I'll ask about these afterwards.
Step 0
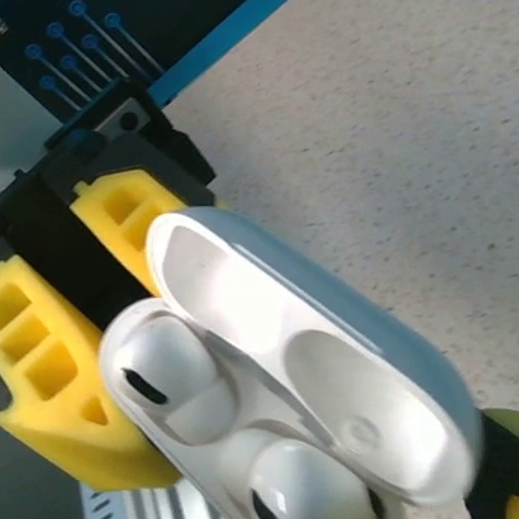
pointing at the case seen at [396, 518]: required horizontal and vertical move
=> 1.1 inches right, 0.1 inches down.
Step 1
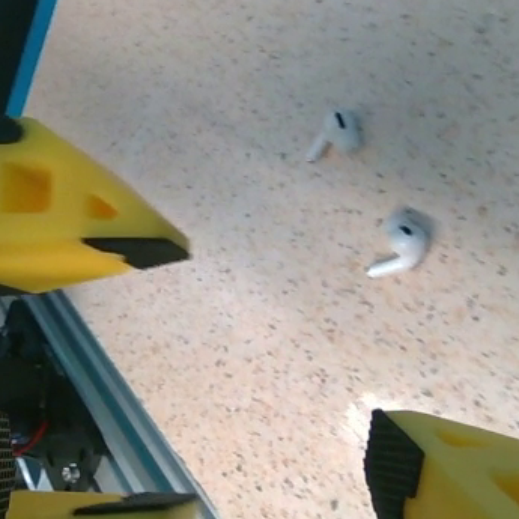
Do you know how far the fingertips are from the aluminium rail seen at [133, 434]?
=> Approximately 13.0 inches.
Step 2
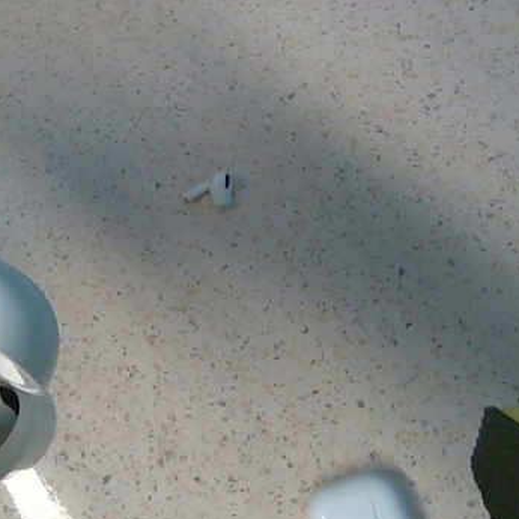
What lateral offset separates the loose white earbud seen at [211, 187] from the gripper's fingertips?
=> 0.6 inches right.
